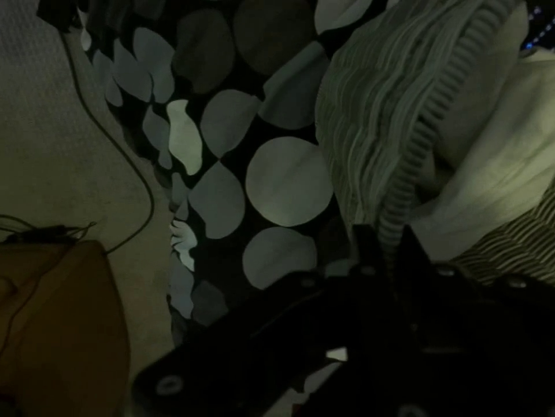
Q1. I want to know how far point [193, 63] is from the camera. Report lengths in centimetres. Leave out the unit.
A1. 44.0

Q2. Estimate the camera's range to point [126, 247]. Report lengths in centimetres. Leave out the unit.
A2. 138.7

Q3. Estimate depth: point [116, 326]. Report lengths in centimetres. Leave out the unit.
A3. 143.3

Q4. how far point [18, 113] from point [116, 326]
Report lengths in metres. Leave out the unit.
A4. 0.710

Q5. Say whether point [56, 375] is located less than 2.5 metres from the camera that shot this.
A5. yep

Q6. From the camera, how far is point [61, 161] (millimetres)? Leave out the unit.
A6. 1284

